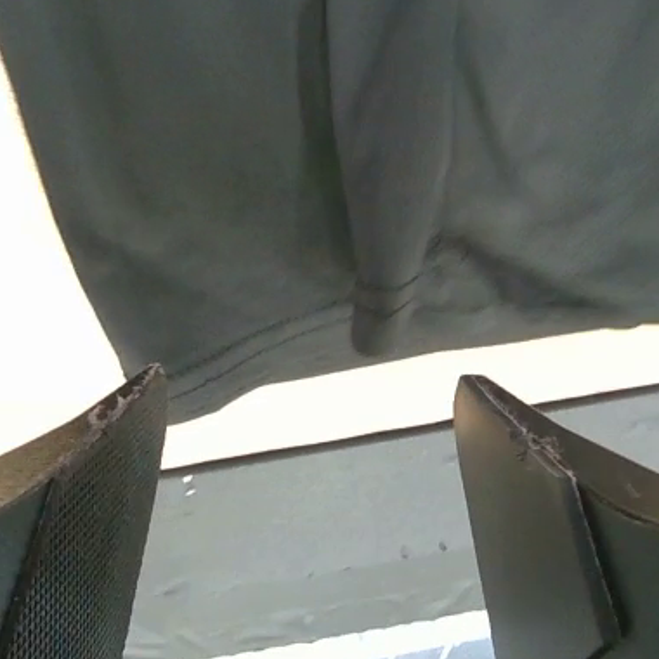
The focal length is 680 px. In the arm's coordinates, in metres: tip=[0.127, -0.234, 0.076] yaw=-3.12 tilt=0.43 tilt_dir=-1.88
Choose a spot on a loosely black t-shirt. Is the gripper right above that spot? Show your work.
Loosely black t-shirt: at (347, 129)
Where the gripper would land: (284, 268)
Gap right in the image ≈ 0.018 m
Gap up in the image ≈ 0.043 m
Image right, in the arm's axes = (cos(yaw), sin(yaw)) = (cos(-3.12), sin(-3.12)) = (-1.000, -0.022)
Image up, in the arm's axes = (-sin(yaw), cos(yaw)) = (0.022, -1.000)
Move = gap right × image right + gap up × image up = 0.018 × (-1.000, -0.022) + 0.043 × (0.022, -1.000) = (-0.017, -0.043) m
Goal = tip + move = (0.127, -0.234) + (-0.017, -0.043) = (0.110, -0.277) m
Distance to move = √((-0.017)² + (-0.043)²) = 0.046 m
Lined up (within 0.02 m)? 0.046 ≥ 0.02, so no
